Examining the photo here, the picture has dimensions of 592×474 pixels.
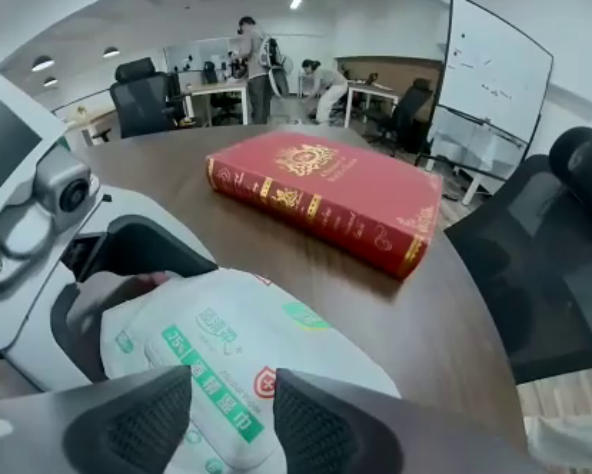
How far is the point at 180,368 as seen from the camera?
0.269ft

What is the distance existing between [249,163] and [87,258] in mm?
212

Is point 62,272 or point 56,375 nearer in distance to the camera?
point 56,375

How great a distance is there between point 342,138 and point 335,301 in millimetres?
498

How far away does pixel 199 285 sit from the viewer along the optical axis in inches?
5.50

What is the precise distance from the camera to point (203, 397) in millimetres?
80

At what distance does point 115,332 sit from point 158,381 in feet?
0.24

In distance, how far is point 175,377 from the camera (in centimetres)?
7.2

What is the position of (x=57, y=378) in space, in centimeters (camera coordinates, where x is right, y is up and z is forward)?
(-9.6, -5.9, 4.2)

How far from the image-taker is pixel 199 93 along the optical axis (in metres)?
2.29

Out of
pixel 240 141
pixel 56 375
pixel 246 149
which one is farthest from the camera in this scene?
pixel 240 141

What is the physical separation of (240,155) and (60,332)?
27.9 centimetres

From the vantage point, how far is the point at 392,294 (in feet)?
0.64

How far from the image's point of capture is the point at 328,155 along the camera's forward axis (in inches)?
12.15

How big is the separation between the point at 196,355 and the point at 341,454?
3.27 inches

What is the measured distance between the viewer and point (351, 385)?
8.0cm

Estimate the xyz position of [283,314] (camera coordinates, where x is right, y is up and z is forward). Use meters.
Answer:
(-0.006, -0.048, 0.129)

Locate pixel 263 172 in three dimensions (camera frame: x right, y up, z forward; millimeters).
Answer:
(-36, 76, 251)

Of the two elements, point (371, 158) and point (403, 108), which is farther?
point (403, 108)

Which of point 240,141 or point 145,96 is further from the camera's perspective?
point 145,96

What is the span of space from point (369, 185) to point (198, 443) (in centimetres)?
26.4

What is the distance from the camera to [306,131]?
0.59 m

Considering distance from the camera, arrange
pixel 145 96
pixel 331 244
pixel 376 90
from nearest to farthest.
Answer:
pixel 331 244, pixel 145 96, pixel 376 90
